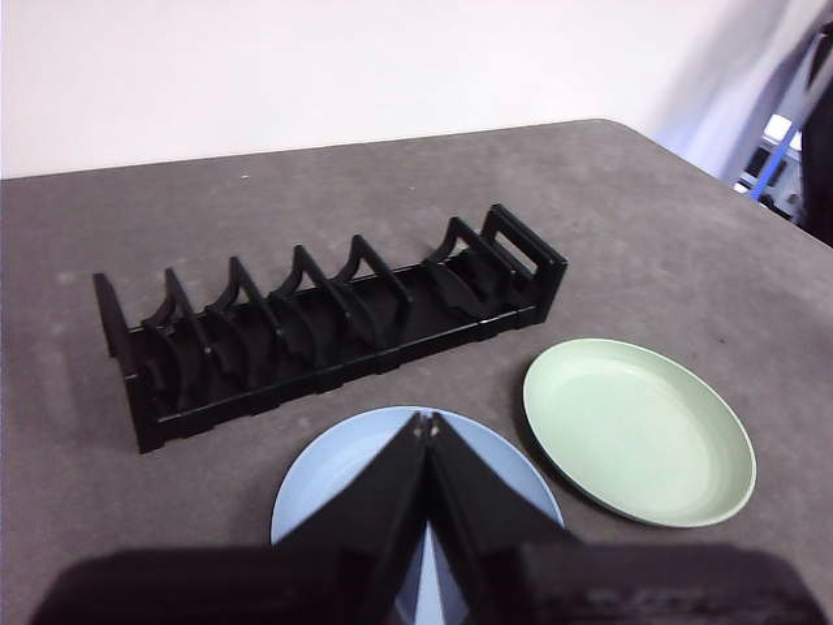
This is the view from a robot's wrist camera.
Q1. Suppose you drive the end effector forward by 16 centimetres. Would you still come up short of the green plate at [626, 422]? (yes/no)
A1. yes

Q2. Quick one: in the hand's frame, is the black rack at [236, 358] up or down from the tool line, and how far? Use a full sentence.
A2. The TCP, moving up or down in the gripper frame to center on the black rack at [236, 358], needs to go 13.3 centimetres down.

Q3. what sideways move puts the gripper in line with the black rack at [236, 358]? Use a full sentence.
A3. Centering the tool tip on the black rack at [236, 358] calls for a sideways translation of 15.6 centimetres left.

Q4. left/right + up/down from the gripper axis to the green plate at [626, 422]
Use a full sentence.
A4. Aligning the claw with the green plate at [626, 422] in gripper coordinates takes 17.9 centimetres right and 20.6 centimetres down.

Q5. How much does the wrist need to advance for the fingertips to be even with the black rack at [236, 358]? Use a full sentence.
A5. Ignoring sideways offset, the black rack at [236, 358] is ahead of the fingertips along the gripper's axis by 32.7 centimetres.

